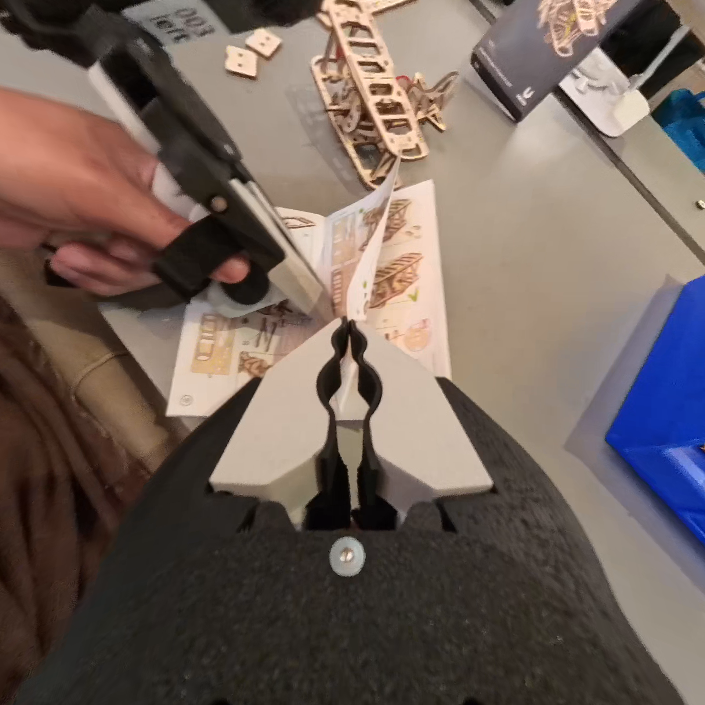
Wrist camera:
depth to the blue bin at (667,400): 23.7 cm
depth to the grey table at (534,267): 29.8 cm
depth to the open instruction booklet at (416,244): 19.9 cm
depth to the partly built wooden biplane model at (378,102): 22.5 cm
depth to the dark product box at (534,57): 32.0 cm
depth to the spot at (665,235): 37.9 cm
